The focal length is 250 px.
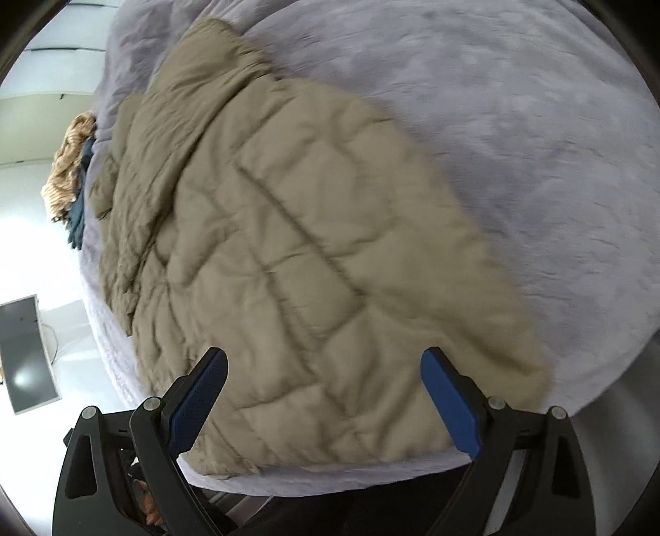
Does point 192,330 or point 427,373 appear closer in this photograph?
point 427,373

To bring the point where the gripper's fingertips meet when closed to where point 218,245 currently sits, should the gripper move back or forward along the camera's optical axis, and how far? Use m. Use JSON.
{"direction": "forward", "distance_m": 0.042}

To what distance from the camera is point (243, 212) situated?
15.6 cm

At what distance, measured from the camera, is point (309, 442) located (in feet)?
0.527

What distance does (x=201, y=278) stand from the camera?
7.22 inches

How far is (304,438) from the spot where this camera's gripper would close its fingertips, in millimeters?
88

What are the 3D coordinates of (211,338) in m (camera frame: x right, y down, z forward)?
(-0.088, 0.045, 0.181)

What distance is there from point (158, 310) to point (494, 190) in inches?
13.23

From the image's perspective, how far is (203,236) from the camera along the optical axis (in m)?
0.178

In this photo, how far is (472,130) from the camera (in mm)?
121

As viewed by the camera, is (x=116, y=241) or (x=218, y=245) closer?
(x=218, y=245)

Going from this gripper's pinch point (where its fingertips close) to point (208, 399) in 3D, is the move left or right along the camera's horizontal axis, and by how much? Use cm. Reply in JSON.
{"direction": "left", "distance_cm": 4.6}

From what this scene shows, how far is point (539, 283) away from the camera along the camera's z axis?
4.52 inches

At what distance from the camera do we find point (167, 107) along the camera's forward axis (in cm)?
18.2

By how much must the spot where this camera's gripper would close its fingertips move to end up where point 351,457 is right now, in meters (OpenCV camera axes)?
(0.019, 0.088, 0.017)

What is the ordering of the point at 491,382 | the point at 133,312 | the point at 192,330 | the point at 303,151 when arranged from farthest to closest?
1. the point at 133,312
2. the point at 192,330
3. the point at 303,151
4. the point at 491,382

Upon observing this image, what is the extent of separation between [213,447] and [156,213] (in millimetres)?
279

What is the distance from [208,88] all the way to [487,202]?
9.35 inches

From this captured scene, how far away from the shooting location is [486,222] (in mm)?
132

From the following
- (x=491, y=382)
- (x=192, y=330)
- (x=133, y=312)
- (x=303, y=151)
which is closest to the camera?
(x=491, y=382)

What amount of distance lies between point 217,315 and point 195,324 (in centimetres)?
4.0

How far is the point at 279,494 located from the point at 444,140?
0.469 m

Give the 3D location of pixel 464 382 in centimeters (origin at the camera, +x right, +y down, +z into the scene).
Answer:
(5.0, 3.6, 7.4)

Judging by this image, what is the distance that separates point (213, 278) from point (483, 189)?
0.647ft

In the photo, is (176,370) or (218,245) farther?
(176,370)

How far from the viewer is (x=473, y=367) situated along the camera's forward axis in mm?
102

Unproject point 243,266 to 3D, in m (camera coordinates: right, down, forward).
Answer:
(-0.052, -0.009, 0.159)
